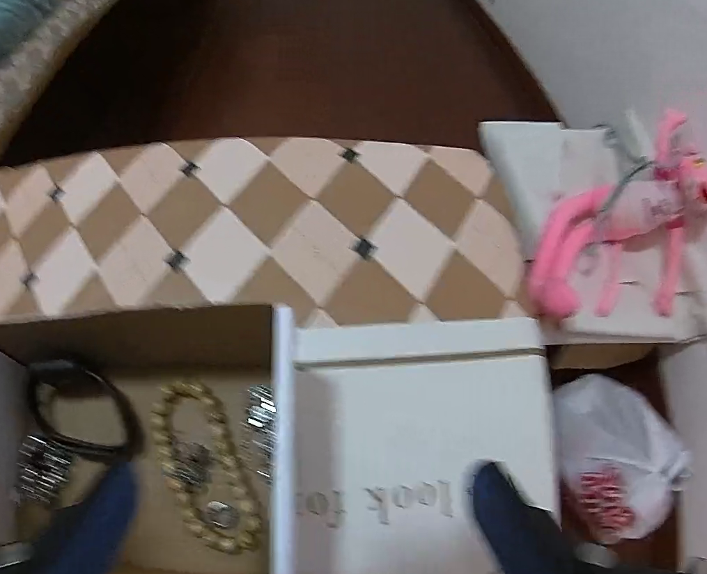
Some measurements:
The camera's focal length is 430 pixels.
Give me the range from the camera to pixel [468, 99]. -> Its depth is about 111.7 centimetres.
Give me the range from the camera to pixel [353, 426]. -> Its depth is about 21.8 centimetres.
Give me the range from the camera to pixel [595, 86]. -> Its depth is about 80.4 centimetres.
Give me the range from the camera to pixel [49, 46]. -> Its depth is about 50.2 centimetres.
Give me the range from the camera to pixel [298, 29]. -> Its depth is about 126.2 centimetres.
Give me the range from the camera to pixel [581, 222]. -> Its depth is about 62.5 centimetres.
